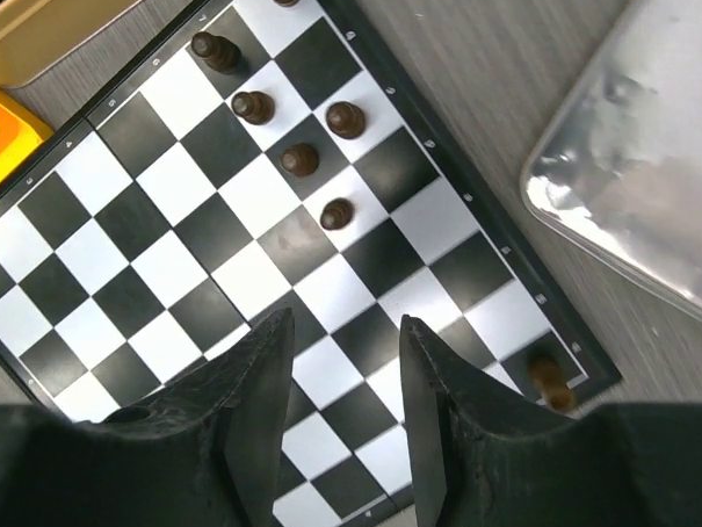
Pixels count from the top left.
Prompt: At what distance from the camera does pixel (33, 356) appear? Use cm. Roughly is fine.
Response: 29

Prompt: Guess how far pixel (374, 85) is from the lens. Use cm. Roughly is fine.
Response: 24

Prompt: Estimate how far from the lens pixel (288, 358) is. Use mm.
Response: 140

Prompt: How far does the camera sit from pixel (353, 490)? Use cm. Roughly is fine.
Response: 29

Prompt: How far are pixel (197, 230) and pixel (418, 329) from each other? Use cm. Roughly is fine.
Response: 17

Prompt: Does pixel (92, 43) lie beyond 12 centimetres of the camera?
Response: Yes.

